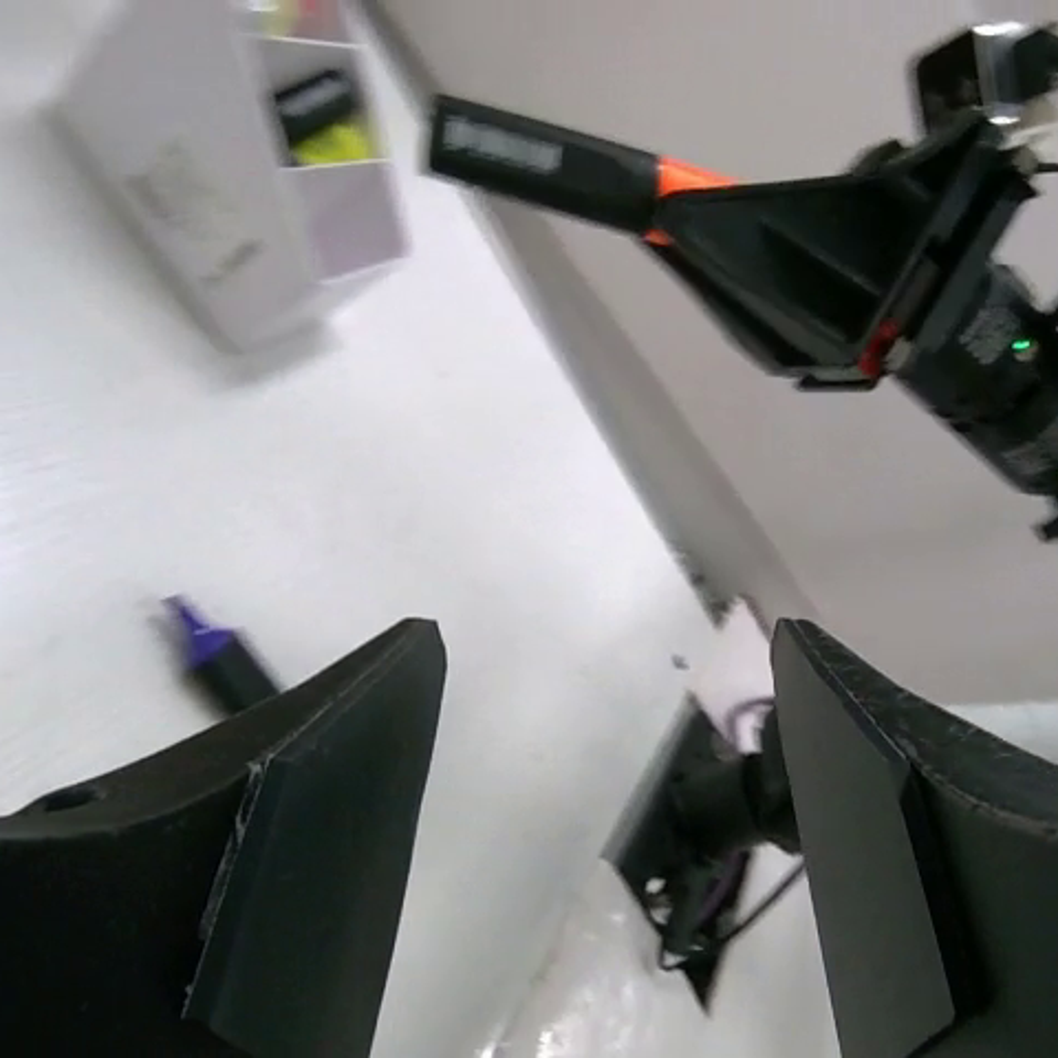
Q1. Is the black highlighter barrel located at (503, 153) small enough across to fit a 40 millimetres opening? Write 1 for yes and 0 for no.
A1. 1

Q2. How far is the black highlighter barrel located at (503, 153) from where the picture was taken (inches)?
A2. About 10.1 inches.

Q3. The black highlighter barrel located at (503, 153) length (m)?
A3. Around 0.070 metres long.

